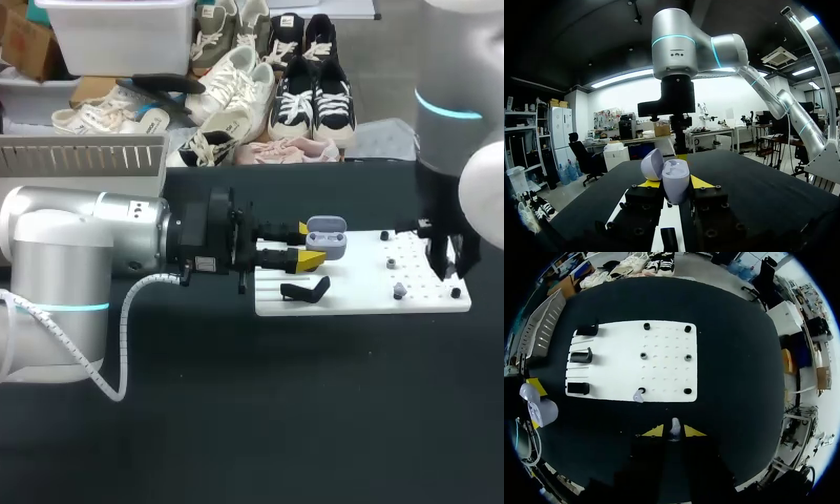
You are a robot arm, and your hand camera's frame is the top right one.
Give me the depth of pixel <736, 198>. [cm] 20.1
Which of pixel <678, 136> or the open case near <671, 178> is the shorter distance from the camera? open case near <671, 178>
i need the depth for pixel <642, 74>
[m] 2.900
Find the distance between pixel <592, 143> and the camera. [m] 2.497
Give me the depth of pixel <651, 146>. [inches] 109.5
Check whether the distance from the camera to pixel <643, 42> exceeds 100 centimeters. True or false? True
